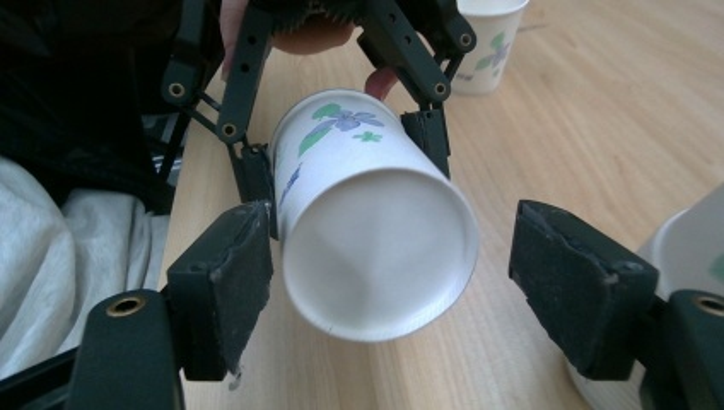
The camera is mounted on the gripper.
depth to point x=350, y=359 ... 21.2 centimeters
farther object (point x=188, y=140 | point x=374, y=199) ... Point x=188, y=140
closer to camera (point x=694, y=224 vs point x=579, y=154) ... Point x=694, y=224
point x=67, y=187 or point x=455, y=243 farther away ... Point x=67, y=187
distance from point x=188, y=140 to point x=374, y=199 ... 30.4 centimeters
